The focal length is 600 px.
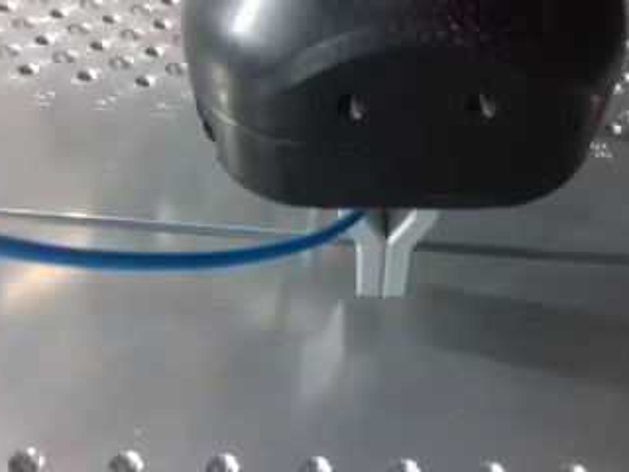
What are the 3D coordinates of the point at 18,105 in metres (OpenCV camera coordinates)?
(-0.097, -0.043, 0.203)

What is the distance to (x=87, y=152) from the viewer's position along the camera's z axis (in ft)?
0.628

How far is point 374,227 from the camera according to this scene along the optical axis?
0.145 metres

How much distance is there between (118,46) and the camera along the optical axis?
0.764ft

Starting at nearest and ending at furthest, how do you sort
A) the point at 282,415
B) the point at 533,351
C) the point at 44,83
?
1. the point at 282,415
2. the point at 533,351
3. the point at 44,83

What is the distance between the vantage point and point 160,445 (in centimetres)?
13.0

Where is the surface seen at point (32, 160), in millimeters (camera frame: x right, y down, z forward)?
(-85, -23, 186)

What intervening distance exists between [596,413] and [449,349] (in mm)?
39

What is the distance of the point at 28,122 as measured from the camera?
19.8cm

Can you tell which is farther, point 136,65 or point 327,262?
point 136,65

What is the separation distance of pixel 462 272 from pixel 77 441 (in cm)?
11.0

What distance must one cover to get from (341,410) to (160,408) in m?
0.042

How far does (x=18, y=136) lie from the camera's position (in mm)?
192

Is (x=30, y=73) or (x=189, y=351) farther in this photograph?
(x=30, y=73)

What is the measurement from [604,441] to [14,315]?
0.147 meters

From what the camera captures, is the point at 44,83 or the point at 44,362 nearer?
the point at 44,362

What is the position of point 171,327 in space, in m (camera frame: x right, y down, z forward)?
(-0.036, 0.023, 0.151)

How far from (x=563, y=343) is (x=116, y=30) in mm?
199

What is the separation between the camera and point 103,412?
13.4 centimetres

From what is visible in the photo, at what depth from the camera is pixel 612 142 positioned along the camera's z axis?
0.749ft

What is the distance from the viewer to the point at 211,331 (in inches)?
5.97

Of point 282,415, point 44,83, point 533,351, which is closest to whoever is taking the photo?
point 282,415

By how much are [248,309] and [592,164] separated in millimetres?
141
